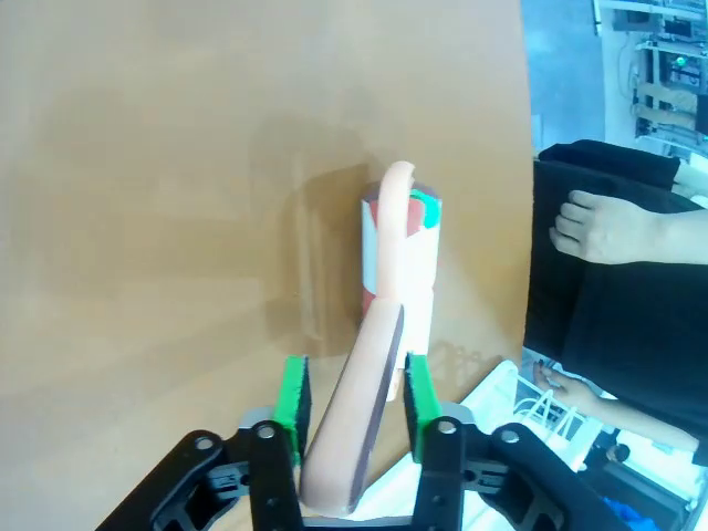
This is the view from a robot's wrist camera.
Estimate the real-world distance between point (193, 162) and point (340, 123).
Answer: Roughly 8.0 cm.
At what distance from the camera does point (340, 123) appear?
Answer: Roughly 19.9 cm.
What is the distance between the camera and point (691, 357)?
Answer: Roughly 41.1 cm.
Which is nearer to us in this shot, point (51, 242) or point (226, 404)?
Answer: Point (51, 242).
